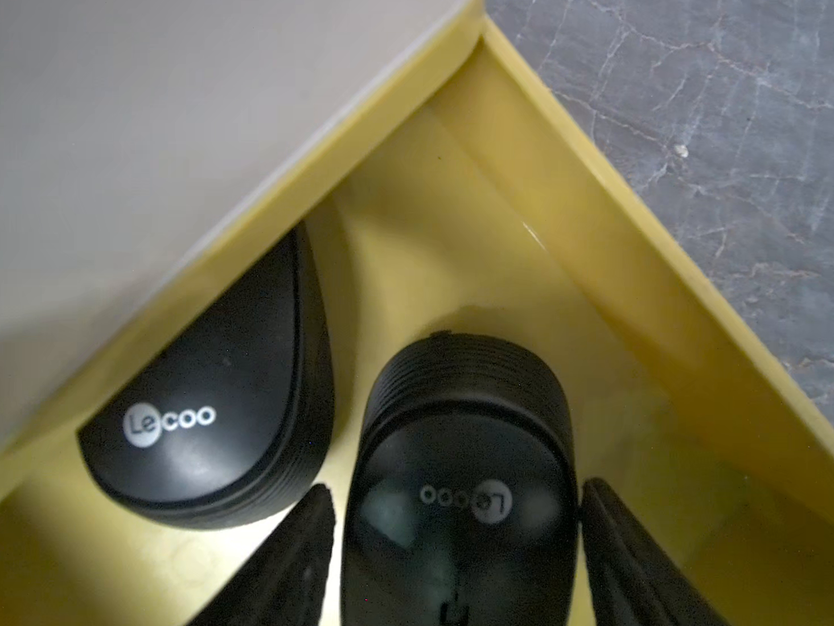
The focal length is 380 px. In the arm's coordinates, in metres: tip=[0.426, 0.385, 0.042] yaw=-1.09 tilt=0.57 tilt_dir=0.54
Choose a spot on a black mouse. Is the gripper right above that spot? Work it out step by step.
Black mouse: pixel (461, 506)
Where the gripper would land: (450, 510)
Offset right in the picture ≈ 0.003 m
Offset up in the picture ≈ 0.006 m
Picture right, in the arm's axes = (cos(yaw), sin(yaw)) = (cos(-1.09), sin(-1.09)) = (0.462, -0.887)
Picture up, in the arm's axes = (-sin(yaw), cos(yaw)) = (0.887, 0.462)
Move = offset right × picture right + offset up × picture up = 0.003 × (0.462, -0.887) + 0.006 × (0.887, 0.462) = (0.007, 0.000) m
New position = tip + move = (0.426, 0.385) + (0.007, 0.000) = (0.433, 0.385) m
Length of the move = √(0.007² + 0.000²) = 0.007 m
Lined up (within 0.02 m)? 0.007 < 0.02, so yes
